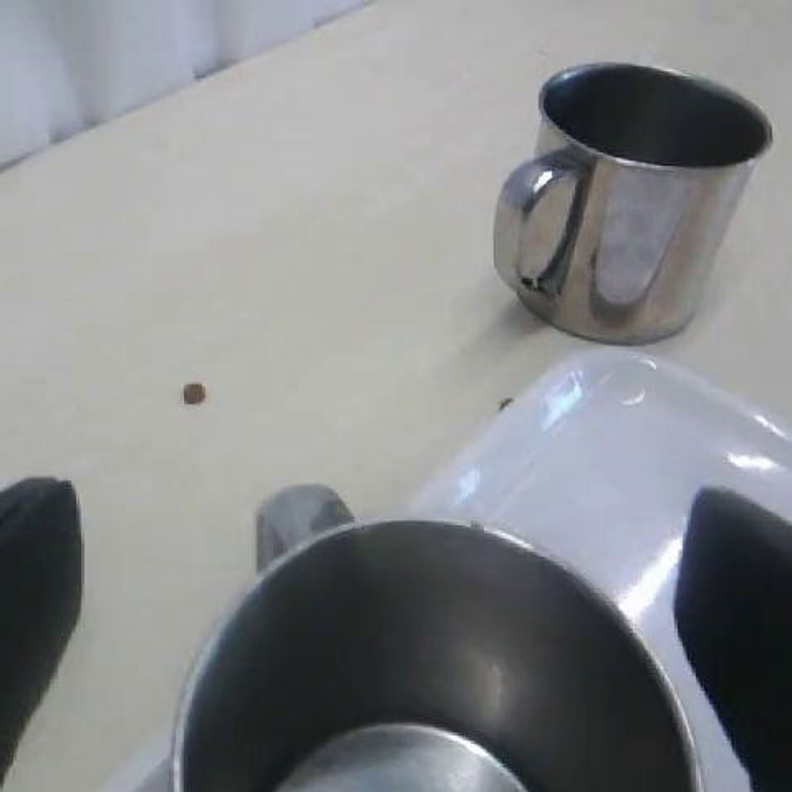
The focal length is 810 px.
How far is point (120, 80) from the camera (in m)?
0.409
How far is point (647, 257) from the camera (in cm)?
28.2
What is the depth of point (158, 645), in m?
0.212
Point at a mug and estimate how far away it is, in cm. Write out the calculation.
Pixel: (610, 222)
Edge pixels: (562, 329), (675, 71)
Span in the image = √((675 − 562)² + (329 − 71)²) = 282 px
Physical span ≈ 10.1 cm
Depth = focal length × physical span / span in the image = 810 × 10.1 / 282 = 29.0 cm
